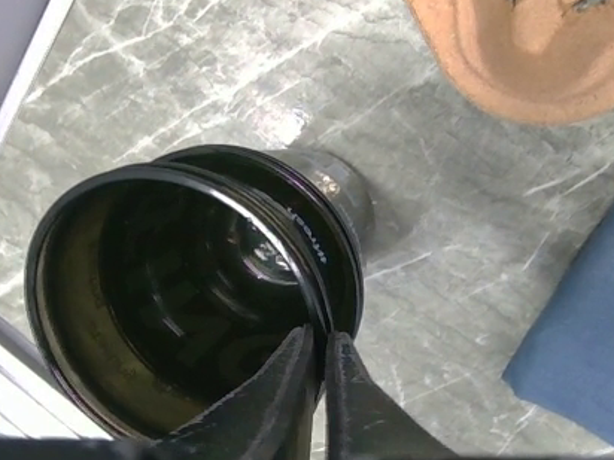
Query: I want the one farther from the camera, the spot at pixel <482, 78> or the spot at pixel <280, 63>.
Result: spot at pixel <280, 63>
Query: Report the depth value at the cup at <169, 299>. (in centimeters)
Result: 19.5
Query: How distant is the spot at pixel <242, 186> from the cardboard tray at <571, 2>? (in centimeters)
Result: 13.7
Query: Does the gap between the lens and the cardboard tray at <571, 2> exceed 10 cm? Write 1 for yes and 0 for no.
Result: 1
Query: please estimate depth for the spot at pixel <79, 399>
(in centimeters)
Result: 16.6
Query: how far is the cup at <169, 299> from the spot at pixel <416, 93> in real life
(in centimeters)
Result: 13.4
Query: please estimate depth for the spot at pixel <122, 78>
(in centimeters)
Result: 28.7
